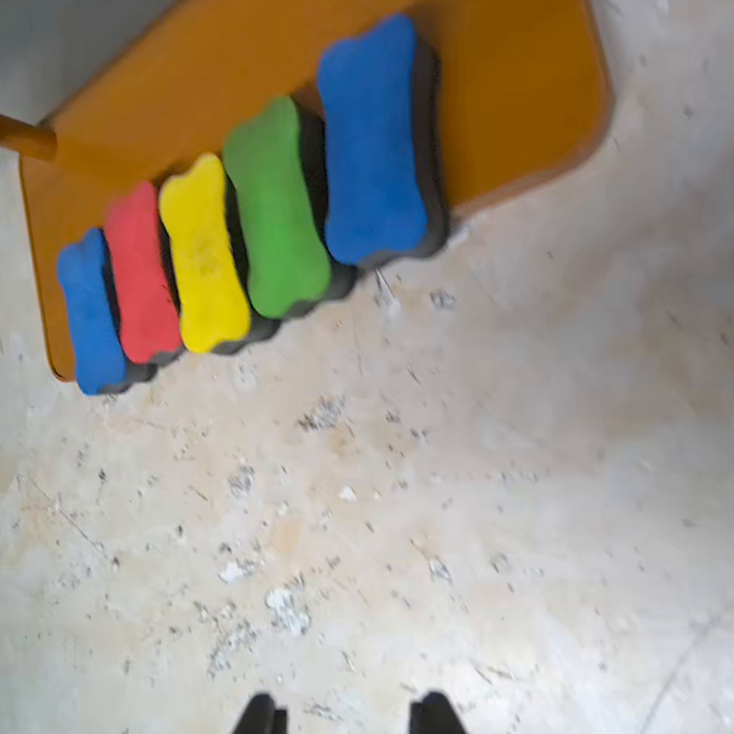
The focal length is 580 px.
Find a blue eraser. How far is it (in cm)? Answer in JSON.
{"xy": [386, 207], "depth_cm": 18.2}
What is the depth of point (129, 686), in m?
0.309
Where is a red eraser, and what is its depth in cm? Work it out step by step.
Pixel: (152, 339)
Edges: (129, 193), (154, 361)
Size in the image = √((154 − 129)² + (361 − 193)²) = 170 px
Physical size ≈ 6.9 cm
Depth = focal length × physical size / size in the image = 580 × 6.9 / 170 = 23.5 cm
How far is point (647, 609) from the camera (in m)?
0.173
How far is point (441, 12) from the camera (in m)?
0.197
